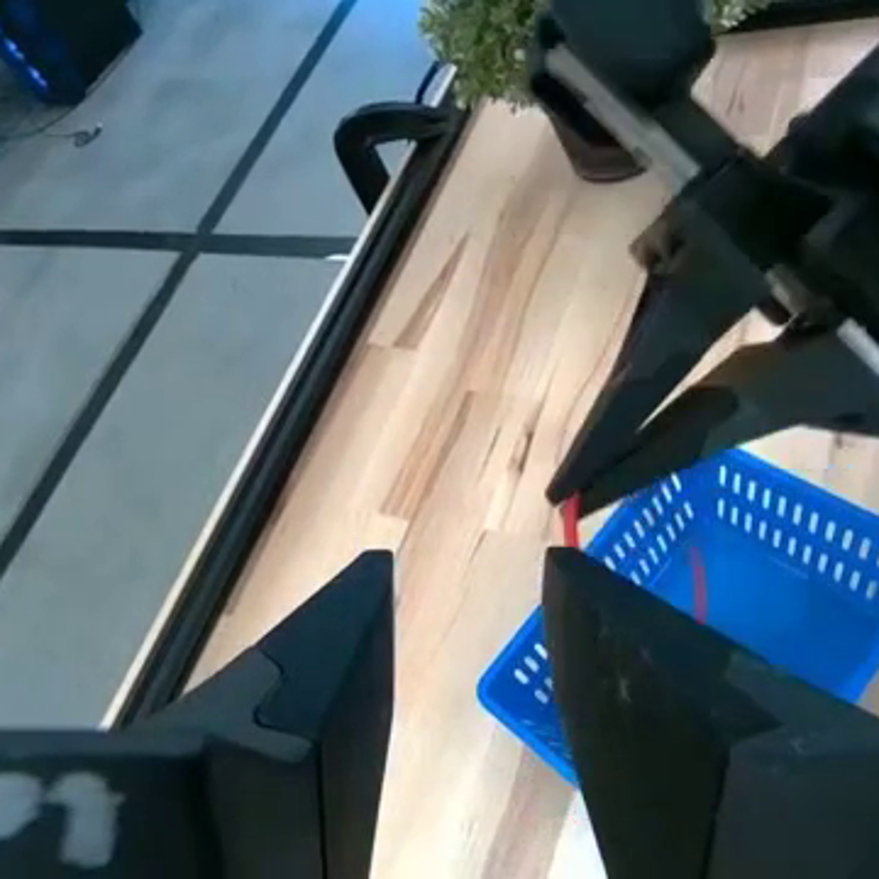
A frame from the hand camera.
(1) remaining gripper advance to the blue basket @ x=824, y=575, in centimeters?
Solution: Close to 20.9 centimeters.
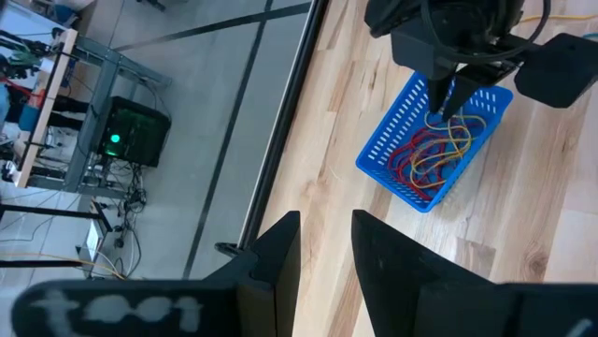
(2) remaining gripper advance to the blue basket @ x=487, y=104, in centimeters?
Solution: Close to 25.4 centimeters.
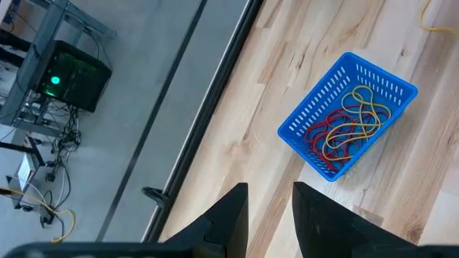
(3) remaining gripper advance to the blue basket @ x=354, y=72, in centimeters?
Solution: Close to 30.7 centimeters.
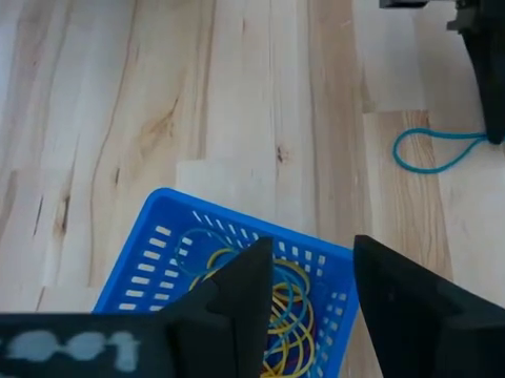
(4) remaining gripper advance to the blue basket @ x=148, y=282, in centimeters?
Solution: Close to 6.1 centimeters.
